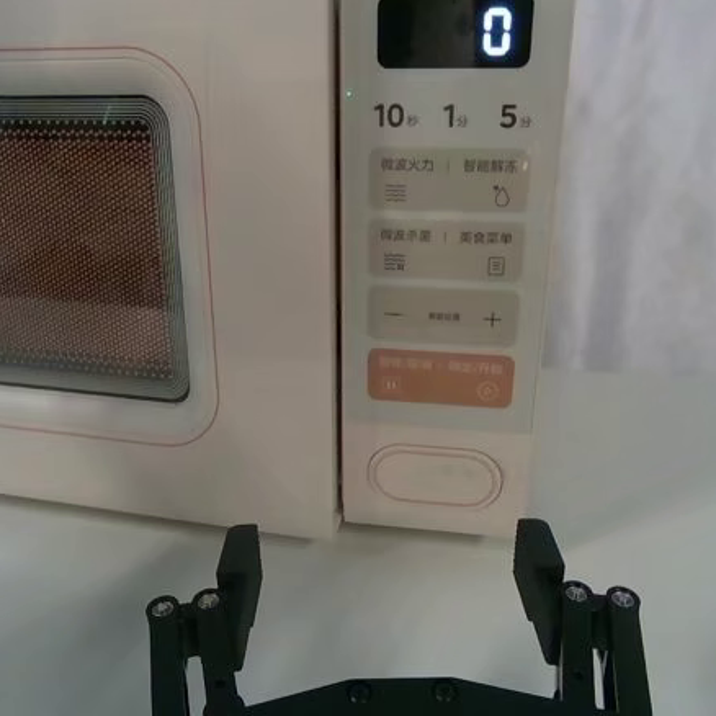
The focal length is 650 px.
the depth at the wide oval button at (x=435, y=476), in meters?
0.278
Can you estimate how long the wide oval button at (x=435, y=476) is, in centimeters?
5.7
